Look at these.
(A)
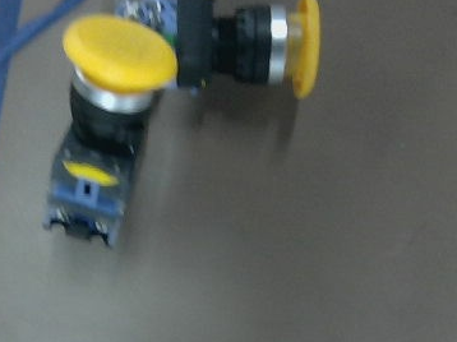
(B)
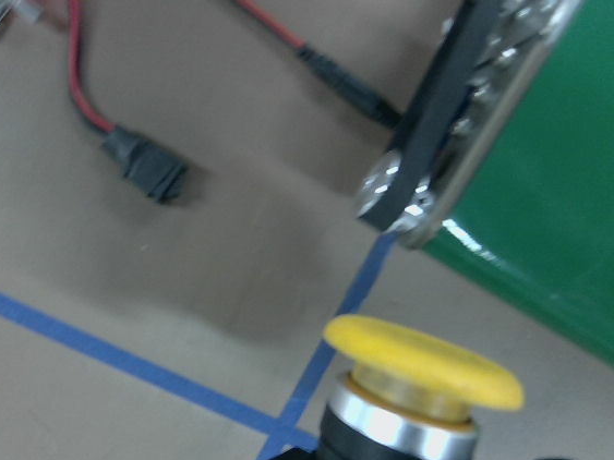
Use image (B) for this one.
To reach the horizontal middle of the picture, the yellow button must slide left.
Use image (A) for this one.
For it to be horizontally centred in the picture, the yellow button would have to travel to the right.
